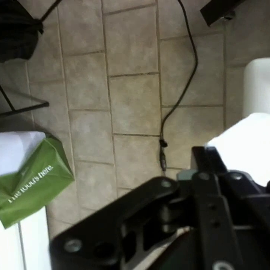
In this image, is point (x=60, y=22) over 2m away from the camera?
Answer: no
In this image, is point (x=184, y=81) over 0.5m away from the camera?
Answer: yes
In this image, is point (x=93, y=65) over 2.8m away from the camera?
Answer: no
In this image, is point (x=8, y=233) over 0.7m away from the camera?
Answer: yes
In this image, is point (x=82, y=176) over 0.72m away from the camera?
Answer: yes
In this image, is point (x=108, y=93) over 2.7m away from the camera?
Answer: no
